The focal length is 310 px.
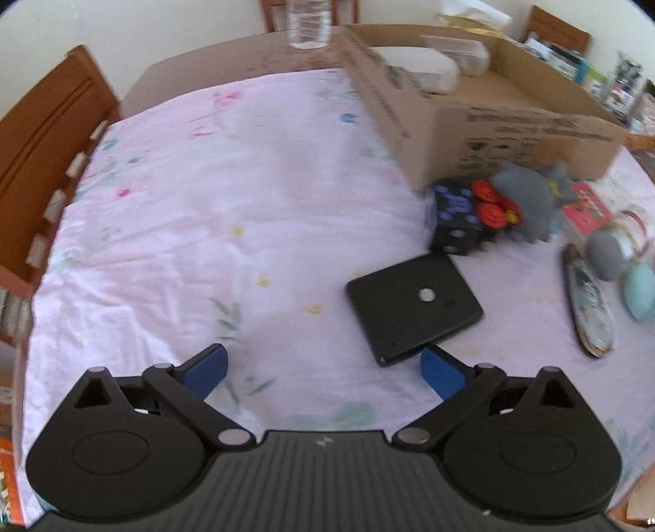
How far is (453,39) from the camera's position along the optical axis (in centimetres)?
27.3

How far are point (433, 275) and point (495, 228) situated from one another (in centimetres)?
4.9

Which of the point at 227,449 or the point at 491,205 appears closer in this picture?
the point at 227,449

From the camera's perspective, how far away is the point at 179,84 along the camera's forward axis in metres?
0.354

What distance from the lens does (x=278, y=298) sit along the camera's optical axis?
0.547ft

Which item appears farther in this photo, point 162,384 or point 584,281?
point 584,281

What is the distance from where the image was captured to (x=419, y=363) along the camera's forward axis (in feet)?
0.485

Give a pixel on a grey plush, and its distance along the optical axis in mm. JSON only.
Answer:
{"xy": [528, 201], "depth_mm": 157}

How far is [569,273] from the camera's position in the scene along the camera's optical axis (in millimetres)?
162

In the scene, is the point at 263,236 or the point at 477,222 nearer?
the point at 477,222

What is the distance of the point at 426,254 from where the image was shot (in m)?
0.175

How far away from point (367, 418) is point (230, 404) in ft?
0.221

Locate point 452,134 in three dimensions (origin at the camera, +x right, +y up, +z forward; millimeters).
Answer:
(78, 85, 159)

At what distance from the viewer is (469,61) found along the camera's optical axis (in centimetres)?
28.2

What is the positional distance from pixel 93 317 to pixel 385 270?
19.3 cm

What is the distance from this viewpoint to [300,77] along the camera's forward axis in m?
0.313

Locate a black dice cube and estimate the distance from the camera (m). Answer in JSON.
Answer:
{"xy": [455, 221], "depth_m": 0.161}

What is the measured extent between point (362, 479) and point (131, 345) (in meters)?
0.160

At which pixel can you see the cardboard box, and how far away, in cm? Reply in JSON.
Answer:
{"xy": [483, 123], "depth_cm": 15.3}

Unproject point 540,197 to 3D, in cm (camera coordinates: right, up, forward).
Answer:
(14.1, 5.0, 15.7)
